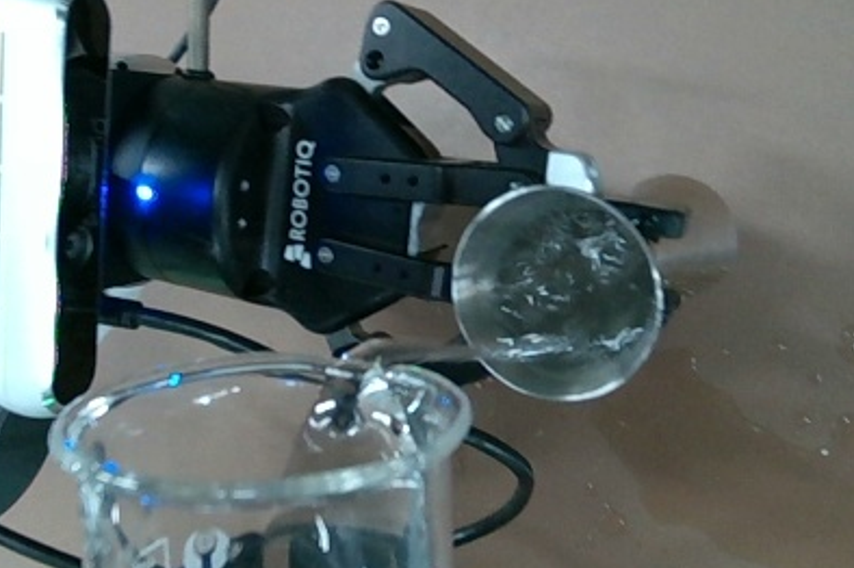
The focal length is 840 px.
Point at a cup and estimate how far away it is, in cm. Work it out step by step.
Location: (265, 495)
Edge pixels: (87, 550), (449, 550)
Apparent span = 449 − 87 = 362 px
Actual span ≈ 4.7 cm
Depth = focal length × actual span ÷ apparent span = 840 × 4.7 ÷ 362 = 10.9 cm
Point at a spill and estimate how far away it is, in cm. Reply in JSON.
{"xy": [792, 508], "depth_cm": 36.9}
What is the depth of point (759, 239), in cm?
37.8
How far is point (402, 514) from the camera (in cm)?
10.5
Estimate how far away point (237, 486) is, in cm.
10.0
